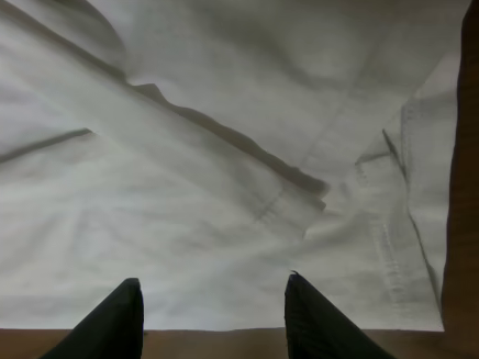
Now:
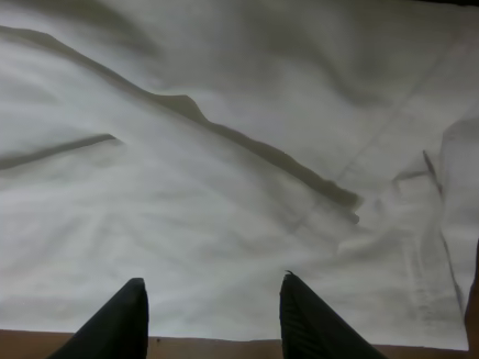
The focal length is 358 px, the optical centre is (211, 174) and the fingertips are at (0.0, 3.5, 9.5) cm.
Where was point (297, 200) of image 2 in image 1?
[265, 186]
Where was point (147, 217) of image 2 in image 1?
[122, 211]
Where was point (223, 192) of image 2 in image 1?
[193, 182]
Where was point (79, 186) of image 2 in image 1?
[55, 183]
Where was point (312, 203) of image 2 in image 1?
[279, 189]
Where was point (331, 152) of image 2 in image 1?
[292, 137]
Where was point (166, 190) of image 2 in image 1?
[139, 182]
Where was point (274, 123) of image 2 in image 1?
[236, 109]
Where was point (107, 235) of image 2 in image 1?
[86, 231]
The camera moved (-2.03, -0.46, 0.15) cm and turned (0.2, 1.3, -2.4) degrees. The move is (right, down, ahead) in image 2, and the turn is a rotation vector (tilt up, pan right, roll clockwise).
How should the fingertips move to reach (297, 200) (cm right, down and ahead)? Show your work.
Same point in image 1: (265, 186)
Lens distortion: small
Without the rotation = (265, 186) rotated by (-0.2, -1.3, 2.4) degrees = (256, 189)
Shift in x = 256 - 297 = -41 px
Pixels from centre = 256 - 211 = 45 px
Depth = (focal length * move right - pixels from centre * move ahead) / shift = (358 * (-2.03) - 45 * 0.15) / (-41) = (-726.74 - 6.75) / (-41) = -733.49 / (-41) = 17.9 cm
Right of the camera = (x - centre x) * depth / focal length = (297 - 211) * 17.9 / 358 = 4.3 cm
Down from the camera = (y - centre y) * depth / focal length = (200 - 174) * 17.9 / 358 = 1.3 cm
Offset = (right, down, depth) - fingertips = (4.3, 1.3, 17.9) - (0.0, 3.5, 9.5) = (4.3, -2.2, 8.4) cm
Between the fingers? no
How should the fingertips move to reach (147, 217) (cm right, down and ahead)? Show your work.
Same point in image 1: (122, 211)
Lens distortion: small
Without the rotation = (122, 211) rotated by (-0.2, -1.3, 2.4) degrees = (112, 209)
Shift in x = 112 - 147 = -35 px
Pixels from centre = 112 - 211 = -99 px
Depth = (focal length * move right - pixels from centre * move ahead) / shift = (358 * (-2.03) - (-99) * 0.15) / (-35) = (-726.74 - (-14.85)) / (-35) = -711.89 / (-35) = 20.3 cm
Right of the camera = (x - centre x) * depth / focal length = (147 - 211) * 20.3 / 358 = -3.6 cm
Down from the camera = (y - centre y) * depth / focal length = (217 - 174) * 20.3 / 358 = 2.4 cm
Offset = (right, down, depth) - fingertips = (-3.6, 2.4, 20.3) - (0.0, 3.5, 9.5) = (-3.6, -1.1, 10.8) cm
Between the fingers? no
